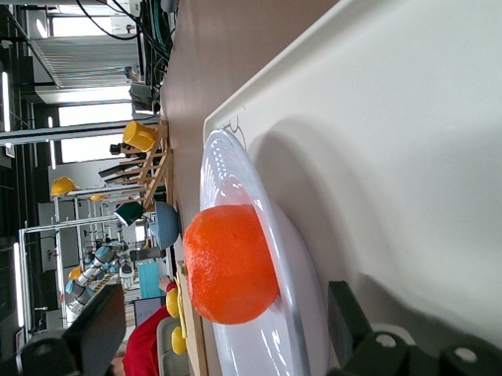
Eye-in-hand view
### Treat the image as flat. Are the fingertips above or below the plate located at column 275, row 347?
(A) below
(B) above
B

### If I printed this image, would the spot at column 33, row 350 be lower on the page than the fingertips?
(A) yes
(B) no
A

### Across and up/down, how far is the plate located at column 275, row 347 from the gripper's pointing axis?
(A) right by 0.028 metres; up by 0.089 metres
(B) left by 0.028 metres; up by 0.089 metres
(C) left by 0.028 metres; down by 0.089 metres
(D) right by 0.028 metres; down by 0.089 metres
D

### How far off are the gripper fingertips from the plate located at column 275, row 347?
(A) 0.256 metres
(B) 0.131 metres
B

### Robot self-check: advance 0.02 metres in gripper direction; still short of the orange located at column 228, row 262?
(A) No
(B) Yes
B

